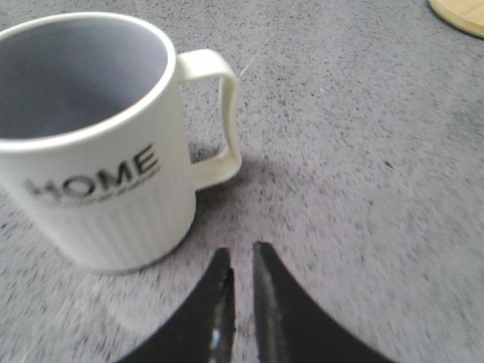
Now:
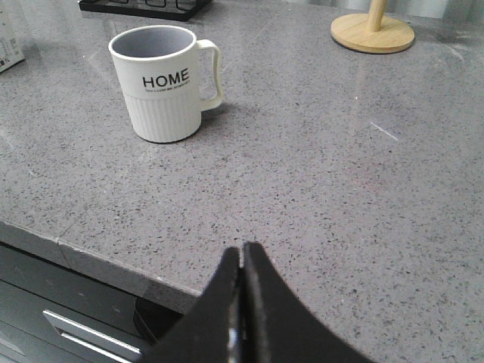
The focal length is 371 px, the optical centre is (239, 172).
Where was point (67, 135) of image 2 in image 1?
out of view
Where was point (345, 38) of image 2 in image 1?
[458, 13]
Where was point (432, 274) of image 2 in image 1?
out of view
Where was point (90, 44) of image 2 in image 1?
[22, 13]
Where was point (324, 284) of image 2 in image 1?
out of view
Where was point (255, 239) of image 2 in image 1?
out of view
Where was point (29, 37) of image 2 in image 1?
out of view
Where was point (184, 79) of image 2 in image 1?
[144, 170]
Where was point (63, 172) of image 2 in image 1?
out of view
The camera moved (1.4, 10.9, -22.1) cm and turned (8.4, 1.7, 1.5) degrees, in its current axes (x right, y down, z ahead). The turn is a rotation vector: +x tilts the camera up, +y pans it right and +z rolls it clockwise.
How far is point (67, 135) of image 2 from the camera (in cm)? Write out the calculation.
Same point in image 1: out of view, so can't triangulate
Estimated depth ≈ 40.8 cm
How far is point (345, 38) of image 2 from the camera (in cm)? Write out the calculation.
Same point in image 1: (458, 13)
Lens distortion: small
With the camera's turn undone = (458, 13) rotated by (-8.4, -1.7, -1.5) degrees = (430, 71)
Parallax in x = 430 - 345 = 85 px
Pixels from centre = 430 - 239 = 191 px
Depth = (focal length × move right - pixels from centre × move ahead) / parallax = (371 × 1.4 - 191 × (-22.1)) / 85 = (519.4 - (-4221.1)) / 85 = 4740.5 / 85 = 55.8 cm
